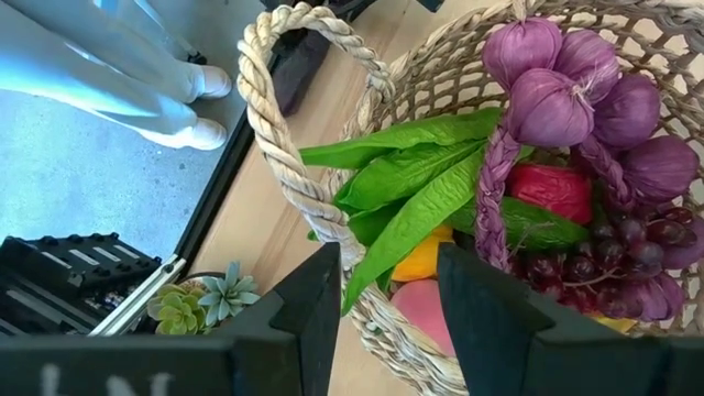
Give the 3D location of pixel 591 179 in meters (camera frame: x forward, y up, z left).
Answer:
(0.325, 0.015, -0.224)

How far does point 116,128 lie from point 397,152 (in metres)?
1.474

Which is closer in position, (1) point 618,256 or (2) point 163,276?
(1) point 618,256

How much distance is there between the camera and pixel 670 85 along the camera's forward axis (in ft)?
0.846

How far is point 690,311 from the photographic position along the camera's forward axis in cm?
28.5

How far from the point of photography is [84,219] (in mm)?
1332

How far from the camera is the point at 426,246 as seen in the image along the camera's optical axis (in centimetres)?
32.6

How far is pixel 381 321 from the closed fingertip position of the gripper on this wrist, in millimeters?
113

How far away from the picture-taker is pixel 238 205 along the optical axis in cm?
43.1

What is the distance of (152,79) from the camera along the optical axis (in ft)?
3.485

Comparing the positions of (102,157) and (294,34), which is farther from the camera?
(102,157)

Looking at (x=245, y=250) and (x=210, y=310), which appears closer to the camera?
(x=210, y=310)

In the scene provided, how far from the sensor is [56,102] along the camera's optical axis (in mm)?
1380

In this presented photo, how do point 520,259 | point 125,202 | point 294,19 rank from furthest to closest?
point 125,202
point 520,259
point 294,19

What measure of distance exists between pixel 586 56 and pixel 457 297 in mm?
212

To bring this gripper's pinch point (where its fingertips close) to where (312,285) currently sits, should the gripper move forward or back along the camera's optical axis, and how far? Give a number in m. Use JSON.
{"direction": "back", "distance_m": 0.035}

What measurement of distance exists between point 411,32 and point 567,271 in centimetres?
30.6

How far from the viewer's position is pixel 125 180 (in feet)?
4.373

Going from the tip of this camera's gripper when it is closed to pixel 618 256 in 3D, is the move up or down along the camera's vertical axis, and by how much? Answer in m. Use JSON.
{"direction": "down", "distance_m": 0.027}

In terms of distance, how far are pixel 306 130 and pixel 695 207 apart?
0.367 meters

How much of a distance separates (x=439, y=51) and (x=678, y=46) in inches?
6.15

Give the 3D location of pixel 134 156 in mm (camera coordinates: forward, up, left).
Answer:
(1338, 149, 816)

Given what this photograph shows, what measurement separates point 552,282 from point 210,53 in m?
1.424

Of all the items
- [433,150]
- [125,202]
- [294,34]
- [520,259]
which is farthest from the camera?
[125,202]

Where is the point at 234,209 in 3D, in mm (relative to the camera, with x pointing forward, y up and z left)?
(431, -17, 139)

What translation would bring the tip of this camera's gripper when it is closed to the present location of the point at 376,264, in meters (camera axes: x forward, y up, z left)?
(0.081, -0.018, -0.004)

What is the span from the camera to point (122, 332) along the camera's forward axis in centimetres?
39.4
